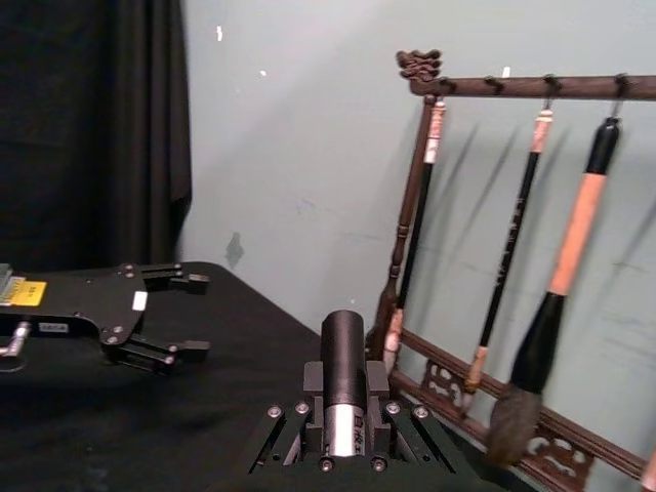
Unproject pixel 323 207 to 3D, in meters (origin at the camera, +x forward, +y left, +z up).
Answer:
(0.580, 0.003, 0.055)

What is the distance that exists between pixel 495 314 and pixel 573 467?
119 millimetres

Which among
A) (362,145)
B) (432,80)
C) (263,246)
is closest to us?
(432,80)

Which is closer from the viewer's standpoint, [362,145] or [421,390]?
[421,390]

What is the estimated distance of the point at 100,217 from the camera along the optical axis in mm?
891

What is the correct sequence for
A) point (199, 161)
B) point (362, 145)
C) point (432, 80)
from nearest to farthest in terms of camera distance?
point (432, 80) < point (362, 145) < point (199, 161)

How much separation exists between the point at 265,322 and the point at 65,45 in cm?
65.9

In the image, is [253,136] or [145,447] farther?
[253,136]

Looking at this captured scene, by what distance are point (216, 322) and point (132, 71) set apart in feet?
1.935

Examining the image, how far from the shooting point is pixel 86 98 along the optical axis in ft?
2.654

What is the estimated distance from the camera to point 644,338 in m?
0.296

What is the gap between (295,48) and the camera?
1.998 ft

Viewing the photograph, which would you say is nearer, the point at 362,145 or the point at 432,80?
the point at 432,80

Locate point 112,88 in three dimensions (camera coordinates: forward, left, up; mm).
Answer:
(839, 447, 331)

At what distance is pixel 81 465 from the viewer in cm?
32.1

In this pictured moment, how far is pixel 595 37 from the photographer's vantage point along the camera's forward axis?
313 millimetres

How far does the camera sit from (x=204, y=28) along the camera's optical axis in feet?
2.761

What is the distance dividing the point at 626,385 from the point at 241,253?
2.036 feet

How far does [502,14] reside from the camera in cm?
36.6

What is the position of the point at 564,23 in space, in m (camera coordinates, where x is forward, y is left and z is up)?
(0.329, -0.196, 0.184)

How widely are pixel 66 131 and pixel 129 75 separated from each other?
173mm

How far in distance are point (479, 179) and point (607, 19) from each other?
153 mm

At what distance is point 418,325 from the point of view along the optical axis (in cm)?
45.8
